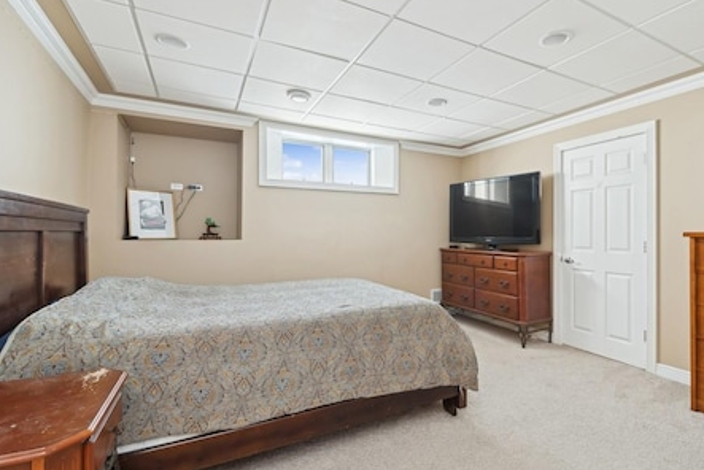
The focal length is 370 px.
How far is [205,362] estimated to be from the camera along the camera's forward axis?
1.86 m

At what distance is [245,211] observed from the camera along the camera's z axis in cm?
417

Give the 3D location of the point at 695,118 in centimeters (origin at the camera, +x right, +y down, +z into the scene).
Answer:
(270, -92, 249)

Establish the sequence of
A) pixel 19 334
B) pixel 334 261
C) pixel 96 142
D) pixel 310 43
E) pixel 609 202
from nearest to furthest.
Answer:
pixel 19 334 < pixel 310 43 < pixel 609 202 < pixel 96 142 < pixel 334 261

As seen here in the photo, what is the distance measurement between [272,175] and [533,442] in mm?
3530

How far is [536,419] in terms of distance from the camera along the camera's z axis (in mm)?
2170

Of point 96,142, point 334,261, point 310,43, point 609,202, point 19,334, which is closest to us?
point 19,334

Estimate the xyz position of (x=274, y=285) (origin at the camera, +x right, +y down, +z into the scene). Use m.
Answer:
(-0.65, 0.45, 3.46)

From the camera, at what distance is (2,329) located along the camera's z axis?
1.86 m

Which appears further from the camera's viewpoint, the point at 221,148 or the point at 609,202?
the point at 221,148

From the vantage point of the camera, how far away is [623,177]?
9.89ft

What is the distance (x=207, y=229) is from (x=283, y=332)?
8.97ft

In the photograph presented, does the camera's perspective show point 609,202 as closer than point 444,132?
Yes

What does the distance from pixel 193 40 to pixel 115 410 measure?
2160 mm

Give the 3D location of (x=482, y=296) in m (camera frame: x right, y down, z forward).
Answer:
(1.57, 0.73, 4.15)

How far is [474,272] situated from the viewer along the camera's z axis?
170 inches

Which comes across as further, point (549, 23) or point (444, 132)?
point (444, 132)

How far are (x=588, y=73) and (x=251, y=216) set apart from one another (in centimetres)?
343

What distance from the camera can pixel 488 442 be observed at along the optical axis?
1971mm

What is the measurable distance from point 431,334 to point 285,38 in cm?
208

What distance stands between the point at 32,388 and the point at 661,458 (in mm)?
2772

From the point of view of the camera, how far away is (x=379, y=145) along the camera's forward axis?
475 cm

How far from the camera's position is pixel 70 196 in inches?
128
